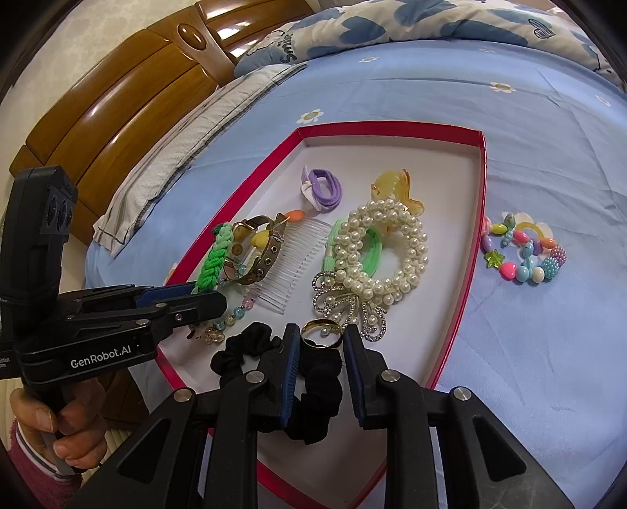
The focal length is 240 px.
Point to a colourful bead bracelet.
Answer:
(525, 250)

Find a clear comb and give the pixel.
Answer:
(298,262)

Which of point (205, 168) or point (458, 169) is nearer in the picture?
point (458, 169)

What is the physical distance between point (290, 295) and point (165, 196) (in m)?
0.422

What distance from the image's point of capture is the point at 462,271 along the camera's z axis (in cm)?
12.9

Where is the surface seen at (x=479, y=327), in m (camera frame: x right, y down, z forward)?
(0.089, 0.032, 0.109)

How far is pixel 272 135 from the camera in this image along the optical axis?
33.7cm

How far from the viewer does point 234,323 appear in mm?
171

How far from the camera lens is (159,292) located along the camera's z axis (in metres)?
0.149

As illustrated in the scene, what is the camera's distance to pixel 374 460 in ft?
0.300

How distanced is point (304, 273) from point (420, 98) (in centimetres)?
29.5

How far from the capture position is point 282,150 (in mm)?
254

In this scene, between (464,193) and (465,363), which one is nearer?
(465,363)

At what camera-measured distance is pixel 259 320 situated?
16.5 cm

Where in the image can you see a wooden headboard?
(118,117)

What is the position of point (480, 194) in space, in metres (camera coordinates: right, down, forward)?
(0.110, -0.051, 0.133)

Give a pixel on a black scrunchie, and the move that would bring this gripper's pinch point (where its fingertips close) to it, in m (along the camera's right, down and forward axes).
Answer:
[314,376], offset (-0.004, 0.016, -0.018)

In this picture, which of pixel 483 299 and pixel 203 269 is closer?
pixel 483 299

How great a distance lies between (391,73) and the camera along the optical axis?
32.7 centimetres

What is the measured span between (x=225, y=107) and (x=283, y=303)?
0.583 metres

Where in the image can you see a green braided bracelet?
(214,258)

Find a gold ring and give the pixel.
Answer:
(321,333)

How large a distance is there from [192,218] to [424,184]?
0.287 m
